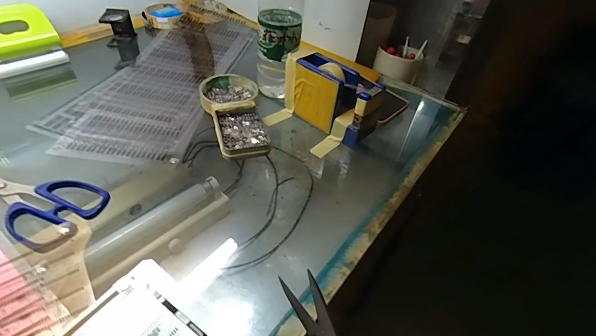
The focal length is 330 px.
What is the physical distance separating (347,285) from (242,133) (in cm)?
85.0

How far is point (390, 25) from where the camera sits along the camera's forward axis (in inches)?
25.15

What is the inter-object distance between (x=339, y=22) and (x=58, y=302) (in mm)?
565

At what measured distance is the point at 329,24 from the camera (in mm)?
607

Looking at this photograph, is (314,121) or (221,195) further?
(221,195)

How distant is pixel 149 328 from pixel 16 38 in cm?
50.2

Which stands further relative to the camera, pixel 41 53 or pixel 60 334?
pixel 41 53

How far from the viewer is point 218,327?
1.351 feet

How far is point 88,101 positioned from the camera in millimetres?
462

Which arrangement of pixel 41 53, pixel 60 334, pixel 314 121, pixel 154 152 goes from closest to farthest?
1. pixel 60 334
2. pixel 154 152
3. pixel 314 121
4. pixel 41 53

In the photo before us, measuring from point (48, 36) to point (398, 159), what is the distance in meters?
0.660

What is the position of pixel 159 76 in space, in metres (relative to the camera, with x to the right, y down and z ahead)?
(-0.225, -0.147, 0.526)

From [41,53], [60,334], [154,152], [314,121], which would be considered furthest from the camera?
[41,53]

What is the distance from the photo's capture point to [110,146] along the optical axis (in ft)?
1.305

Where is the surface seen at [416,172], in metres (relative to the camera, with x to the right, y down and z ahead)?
(0.155, 0.006, 0.423)

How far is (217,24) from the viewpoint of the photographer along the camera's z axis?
0.679m

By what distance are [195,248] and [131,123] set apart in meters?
0.206

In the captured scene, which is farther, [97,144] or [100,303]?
[97,144]

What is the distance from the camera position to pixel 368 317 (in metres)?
1.095

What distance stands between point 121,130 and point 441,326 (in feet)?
3.489

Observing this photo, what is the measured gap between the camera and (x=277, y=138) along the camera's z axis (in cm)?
73.2

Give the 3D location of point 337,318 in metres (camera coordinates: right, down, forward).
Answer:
(0.121, 0.467, 1.012)

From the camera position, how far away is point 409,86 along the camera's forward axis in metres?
0.589
